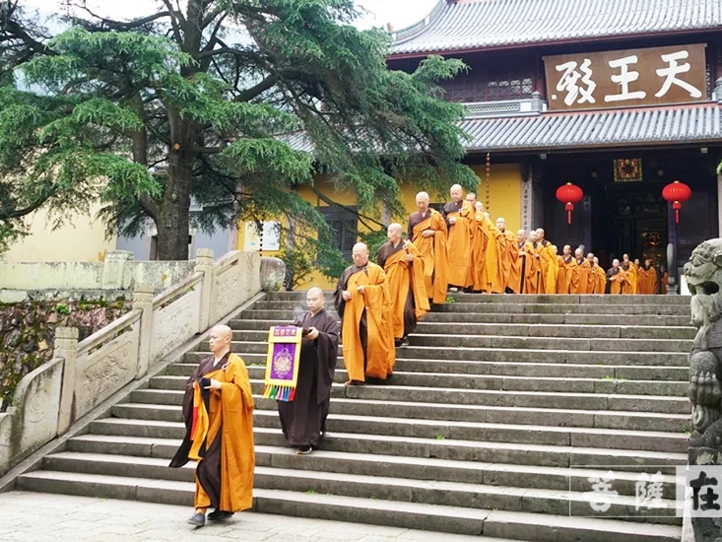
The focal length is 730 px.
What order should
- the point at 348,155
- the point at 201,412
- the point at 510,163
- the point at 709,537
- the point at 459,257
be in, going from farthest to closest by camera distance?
the point at 510,163, the point at 348,155, the point at 459,257, the point at 201,412, the point at 709,537

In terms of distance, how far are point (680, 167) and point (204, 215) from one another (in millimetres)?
10295

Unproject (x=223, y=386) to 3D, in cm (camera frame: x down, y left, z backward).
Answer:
(82, 98, -520)

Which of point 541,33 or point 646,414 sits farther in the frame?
point 541,33

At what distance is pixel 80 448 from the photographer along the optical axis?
708 centimetres

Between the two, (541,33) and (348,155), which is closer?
(348,155)

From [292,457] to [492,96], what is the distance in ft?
42.8

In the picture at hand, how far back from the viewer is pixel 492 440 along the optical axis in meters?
6.21

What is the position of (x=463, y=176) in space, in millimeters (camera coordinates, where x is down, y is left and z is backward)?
(-1712, -1865, -13224)

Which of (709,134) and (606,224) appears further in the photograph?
(606,224)

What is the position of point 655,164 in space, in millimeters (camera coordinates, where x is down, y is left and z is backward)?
(-2373, -6539, -16046)

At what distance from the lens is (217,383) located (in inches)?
204

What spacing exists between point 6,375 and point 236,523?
6.72 m

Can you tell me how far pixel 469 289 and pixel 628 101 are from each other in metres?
8.16

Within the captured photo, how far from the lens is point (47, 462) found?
684 cm

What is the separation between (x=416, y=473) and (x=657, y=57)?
12.7 meters

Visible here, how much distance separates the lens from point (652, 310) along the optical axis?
8.36 m

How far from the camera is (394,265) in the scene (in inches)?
315

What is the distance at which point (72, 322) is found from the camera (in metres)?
10.5

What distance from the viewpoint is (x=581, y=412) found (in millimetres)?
6292

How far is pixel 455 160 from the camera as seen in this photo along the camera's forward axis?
13827 mm

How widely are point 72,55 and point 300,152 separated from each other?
338 cm

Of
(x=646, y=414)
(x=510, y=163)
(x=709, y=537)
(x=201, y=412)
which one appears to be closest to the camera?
(x=709, y=537)
